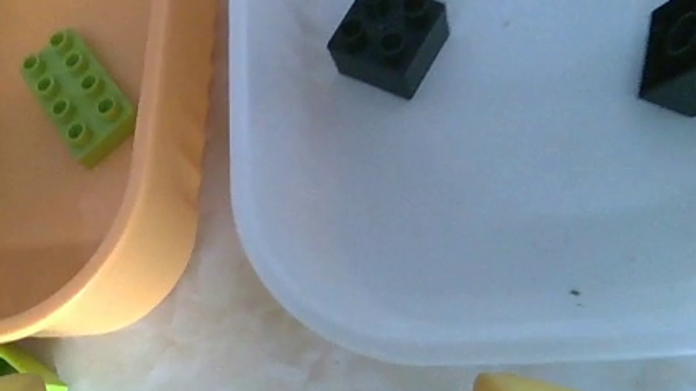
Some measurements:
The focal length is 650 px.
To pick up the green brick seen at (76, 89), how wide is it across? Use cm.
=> That'd be about 3.1 centimetres.
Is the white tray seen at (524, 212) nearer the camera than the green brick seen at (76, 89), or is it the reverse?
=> The white tray is closer to the camera.
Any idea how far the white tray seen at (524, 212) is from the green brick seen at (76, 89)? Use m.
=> ~0.185 metres
